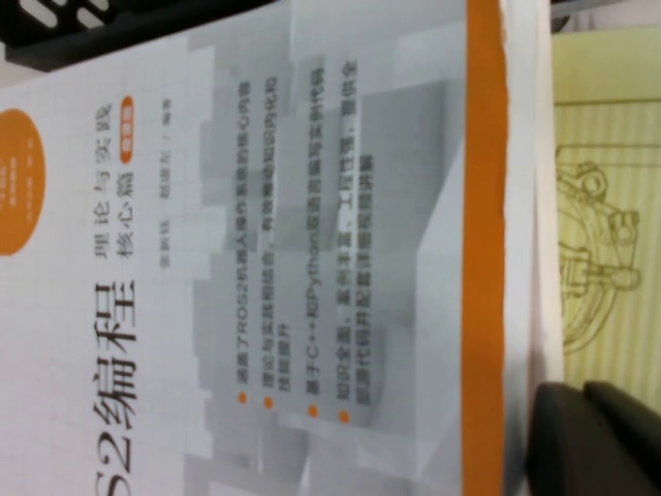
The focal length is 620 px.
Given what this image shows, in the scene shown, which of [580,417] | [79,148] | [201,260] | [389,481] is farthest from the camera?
[79,148]

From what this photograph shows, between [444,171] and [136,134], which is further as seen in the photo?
[136,134]

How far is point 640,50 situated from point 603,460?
0.091 m

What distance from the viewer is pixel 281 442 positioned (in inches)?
5.44

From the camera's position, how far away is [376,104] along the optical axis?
0.411 feet

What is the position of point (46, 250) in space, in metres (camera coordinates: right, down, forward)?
(-0.085, -0.003, 0.191)

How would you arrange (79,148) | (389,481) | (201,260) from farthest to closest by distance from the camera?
(79,148) > (201,260) > (389,481)

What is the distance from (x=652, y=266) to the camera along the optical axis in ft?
0.432

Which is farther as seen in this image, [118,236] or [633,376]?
[118,236]

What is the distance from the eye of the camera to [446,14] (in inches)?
4.61

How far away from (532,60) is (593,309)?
57mm

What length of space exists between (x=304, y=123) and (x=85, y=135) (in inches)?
3.09

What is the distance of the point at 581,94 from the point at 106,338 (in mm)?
136

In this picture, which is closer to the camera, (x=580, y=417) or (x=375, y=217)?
(x=580, y=417)

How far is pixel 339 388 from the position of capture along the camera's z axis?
129mm

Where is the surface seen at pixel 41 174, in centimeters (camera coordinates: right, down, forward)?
(-8.7, -2.7, 19.3)

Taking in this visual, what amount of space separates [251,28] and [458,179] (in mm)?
65

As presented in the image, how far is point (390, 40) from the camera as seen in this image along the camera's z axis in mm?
124

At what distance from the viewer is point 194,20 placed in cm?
19.9

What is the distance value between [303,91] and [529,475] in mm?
90

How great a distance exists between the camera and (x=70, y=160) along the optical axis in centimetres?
18.4

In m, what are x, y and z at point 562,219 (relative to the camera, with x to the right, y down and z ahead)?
(0.053, -0.009, 0.142)

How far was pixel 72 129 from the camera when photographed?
18.4cm
